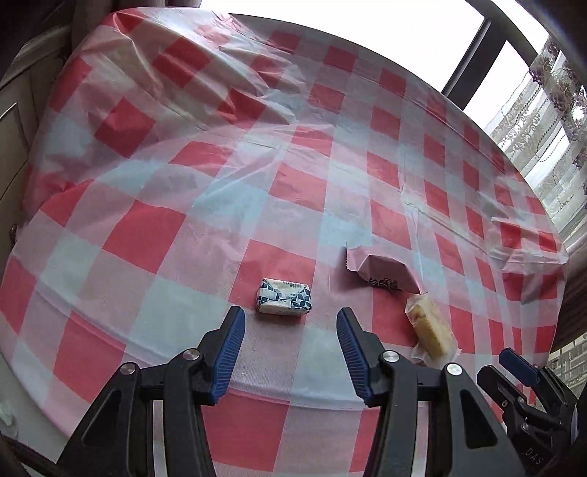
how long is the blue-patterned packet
3.5 cm.
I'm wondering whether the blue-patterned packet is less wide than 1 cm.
Nope.
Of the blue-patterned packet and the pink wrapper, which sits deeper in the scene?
The pink wrapper.
